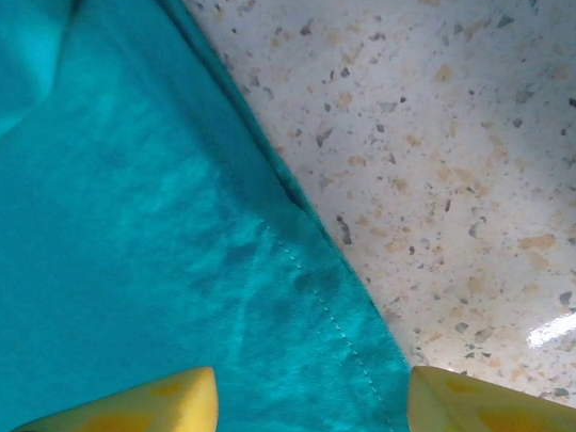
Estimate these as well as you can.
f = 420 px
How much distance separates the camera from the spot at pixel [236, 132]?
[a] 0.058 m
[b] 0.111 m
Answer:
b
The spot at pixel [133, 89]: more than 0.06 m from the lens or not?
[a] No
[b] Yes
Answer:
b
What distance is the spot at pixel [426, 314] from the camera at?
[a] 0.051 m
[b] 0.104 m
Answer:
b
Tell me the distance between the camera and the spot at pixel [514, 51].
[a] 0.089 m
[b] 0.466 m
[c] 0.154 m
[d] 0.268 m
Answer:
a
How far is the spot at pixel [157, 38] to the spot at pixel [236, 132]?
[a] 0.033 m
[b] 0.174 m
[c] 0.100 m
[d] 0.057 m
Answer:
a
Measure how far the spot at pixel [413, 357] and the spot at pixel [450, 319] are from each other. Measure in m.
Answer:
0.015 m.
